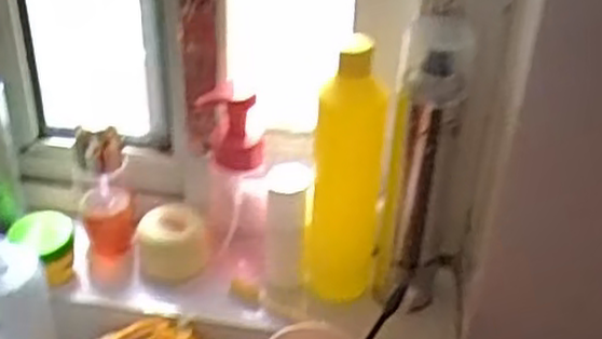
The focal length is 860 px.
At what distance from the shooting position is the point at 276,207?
2.439 feet

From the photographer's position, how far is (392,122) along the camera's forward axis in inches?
27.06

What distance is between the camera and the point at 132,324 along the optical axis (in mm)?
753

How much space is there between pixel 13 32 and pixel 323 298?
38.6 cm

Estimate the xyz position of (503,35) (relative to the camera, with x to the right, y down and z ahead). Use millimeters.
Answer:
(154, -103, 681)

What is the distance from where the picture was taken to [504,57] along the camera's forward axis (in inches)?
27.11

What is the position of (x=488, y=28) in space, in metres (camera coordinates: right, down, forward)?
(0.142, -0.108, 0.677)

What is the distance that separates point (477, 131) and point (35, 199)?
0.450 metres

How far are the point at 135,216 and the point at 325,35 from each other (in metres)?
0.635

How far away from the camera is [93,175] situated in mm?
779

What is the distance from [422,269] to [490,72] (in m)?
0.174

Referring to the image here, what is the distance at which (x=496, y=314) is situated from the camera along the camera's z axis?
2.531 feet

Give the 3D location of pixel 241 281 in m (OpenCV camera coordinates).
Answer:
(-0.055, 0.101, 0.774)

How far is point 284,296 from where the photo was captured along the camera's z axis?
77.4cm

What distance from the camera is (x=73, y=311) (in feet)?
2.507

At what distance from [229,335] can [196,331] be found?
0.029 m

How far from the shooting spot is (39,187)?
861 mm

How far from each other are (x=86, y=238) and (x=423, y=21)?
1.261ft
